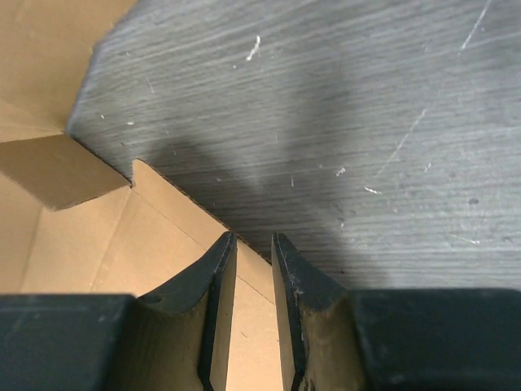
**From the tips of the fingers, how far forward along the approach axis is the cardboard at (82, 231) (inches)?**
2.0 inches.

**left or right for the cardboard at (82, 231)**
Left.

